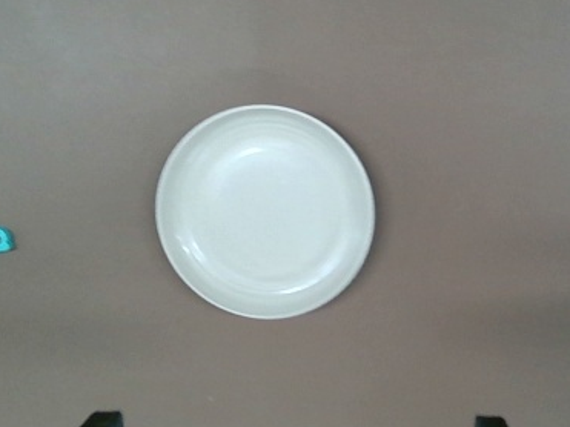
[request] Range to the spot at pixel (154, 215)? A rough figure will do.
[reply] 59 centimetres
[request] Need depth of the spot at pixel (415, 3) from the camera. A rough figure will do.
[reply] 52 centimetres
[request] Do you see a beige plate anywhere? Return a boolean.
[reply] true
